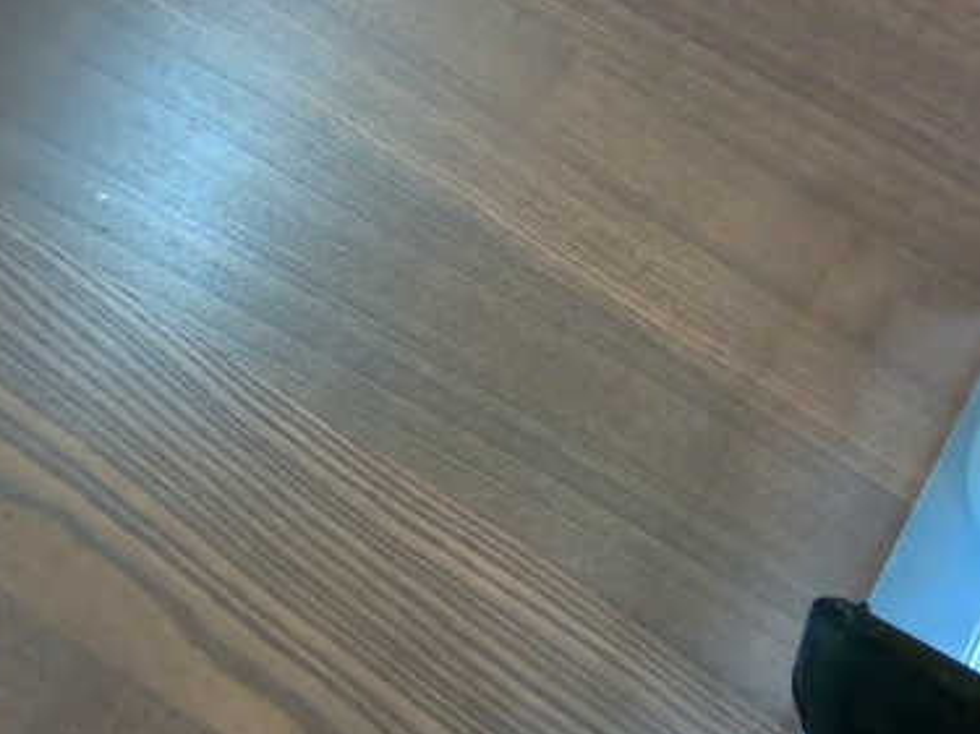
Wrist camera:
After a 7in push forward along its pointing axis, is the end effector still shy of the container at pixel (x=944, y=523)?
yes
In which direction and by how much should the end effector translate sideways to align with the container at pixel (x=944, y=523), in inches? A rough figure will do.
10in right
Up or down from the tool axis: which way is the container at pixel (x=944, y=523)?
down
